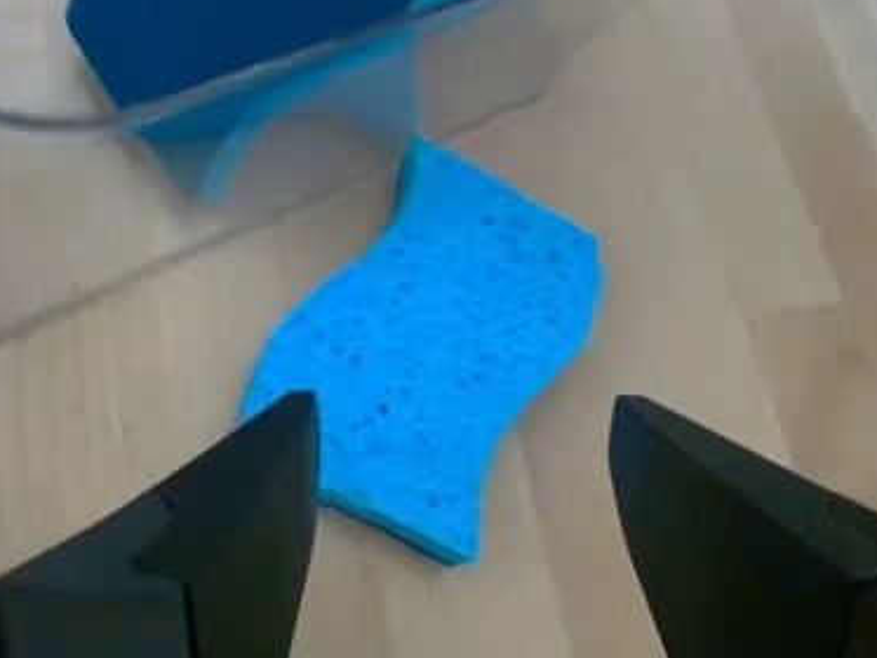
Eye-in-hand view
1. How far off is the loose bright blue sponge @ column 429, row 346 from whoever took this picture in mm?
195
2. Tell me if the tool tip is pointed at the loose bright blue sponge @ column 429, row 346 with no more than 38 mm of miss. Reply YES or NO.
YES
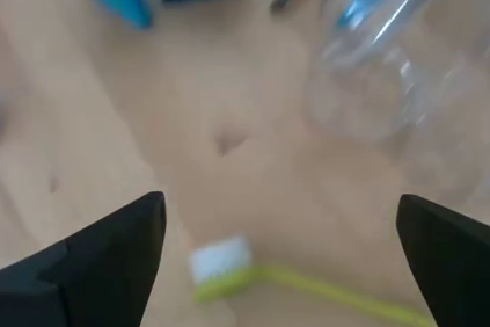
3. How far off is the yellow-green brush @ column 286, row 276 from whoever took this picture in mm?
238
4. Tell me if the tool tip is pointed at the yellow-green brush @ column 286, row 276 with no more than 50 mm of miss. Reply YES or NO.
NO
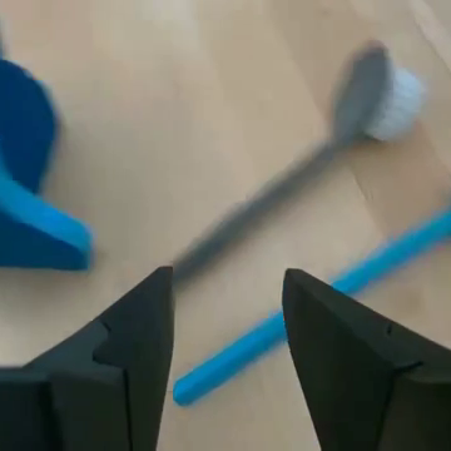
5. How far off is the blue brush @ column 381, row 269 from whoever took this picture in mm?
191
